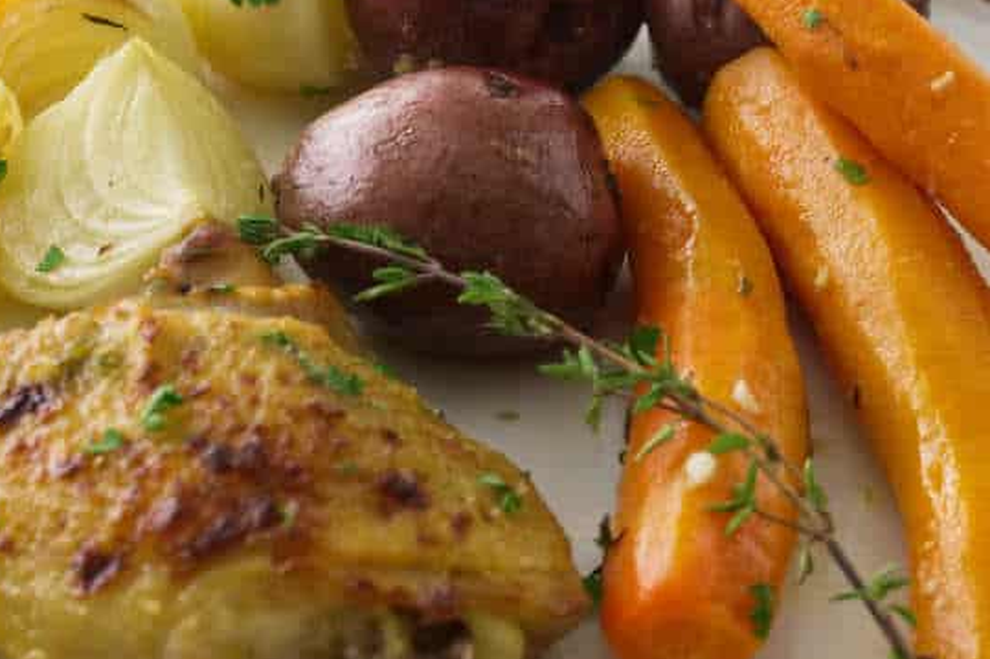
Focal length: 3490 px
* **the red potato located at column 461, row 195 real width:** 0.048 m
* **3D dist the red potato located at column 461, row 195 to the thyme sprig located at column 643, row 390:** 0.037 m
